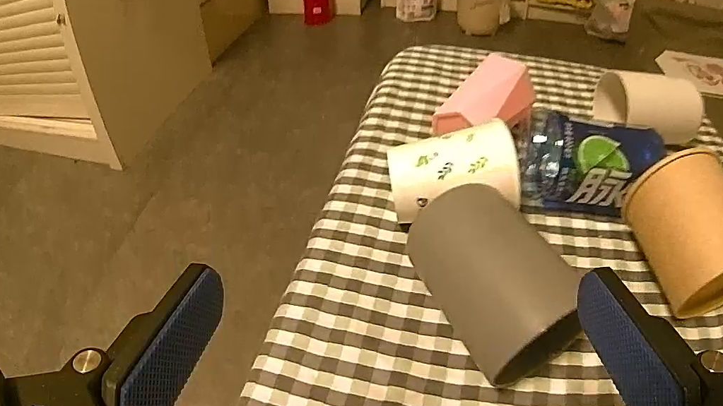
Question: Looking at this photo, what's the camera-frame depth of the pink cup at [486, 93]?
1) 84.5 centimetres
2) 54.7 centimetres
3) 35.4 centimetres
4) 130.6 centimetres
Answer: 3)

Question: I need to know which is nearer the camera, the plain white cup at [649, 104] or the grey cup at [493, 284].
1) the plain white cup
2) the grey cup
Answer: 2)

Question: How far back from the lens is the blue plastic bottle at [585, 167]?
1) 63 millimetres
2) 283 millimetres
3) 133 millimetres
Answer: 2)

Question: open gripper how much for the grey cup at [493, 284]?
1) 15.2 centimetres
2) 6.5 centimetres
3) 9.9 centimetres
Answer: 2)

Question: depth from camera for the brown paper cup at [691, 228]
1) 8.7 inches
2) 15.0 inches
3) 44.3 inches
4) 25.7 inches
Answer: 1)

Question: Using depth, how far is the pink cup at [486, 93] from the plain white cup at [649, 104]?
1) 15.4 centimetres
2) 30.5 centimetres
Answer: 1)

